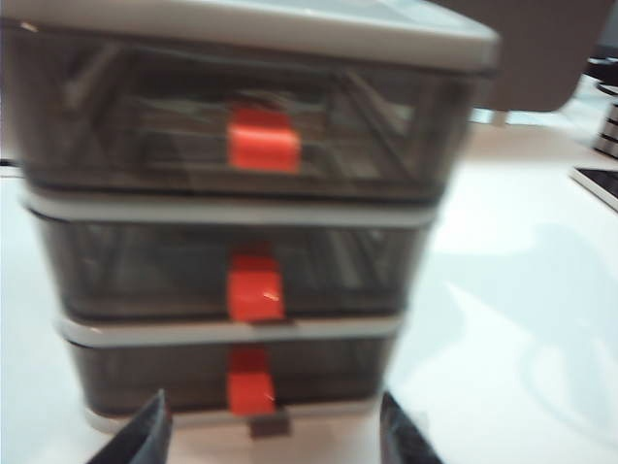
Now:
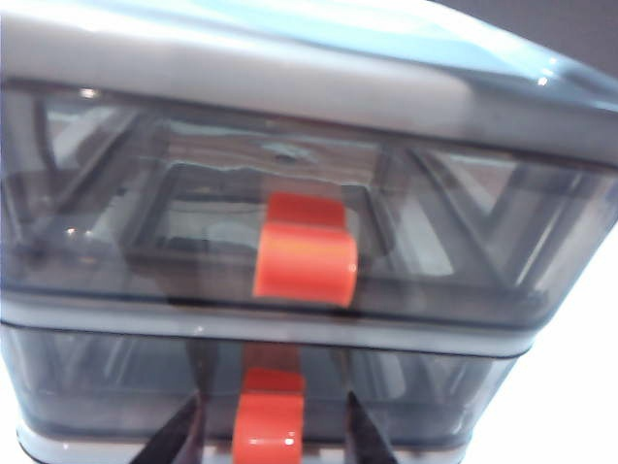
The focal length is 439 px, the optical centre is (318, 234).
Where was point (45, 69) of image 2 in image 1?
[84, 18]
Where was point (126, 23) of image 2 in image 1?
out of view
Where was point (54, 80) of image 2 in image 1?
[90, 25]
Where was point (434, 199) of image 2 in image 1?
[344, 101]
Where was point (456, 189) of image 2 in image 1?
[358, 93]
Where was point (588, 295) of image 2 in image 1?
[524, 227]
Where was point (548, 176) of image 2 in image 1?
[417, 80]
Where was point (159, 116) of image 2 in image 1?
[156, 48]
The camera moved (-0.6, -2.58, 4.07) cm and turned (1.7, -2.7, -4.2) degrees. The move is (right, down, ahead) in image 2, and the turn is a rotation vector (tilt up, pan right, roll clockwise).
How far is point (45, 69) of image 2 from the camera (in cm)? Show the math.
In image 1: (84, 18)
Lens distortion: small
Corrected for the turn = (84, 18) rotated by (-1.7, 2.7, 4.2) degrees = (128, 23)
Shift in x = 128 - 45 = 83 px
Pixels from centre = 128 - 318 = -190 px
Depth = (focal length · move right - pixels from centre · move ahead) / shift = (439 · (-0.6) - (-190) · 4.07) / 83 = (-263.4 - (-773.3)) / 83 = 509.9 / 83 = 6.1 cm
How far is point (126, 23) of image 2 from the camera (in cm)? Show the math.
In image 1: out of view, so can't triangulate
Depth by eye ≈ 6.0 cm
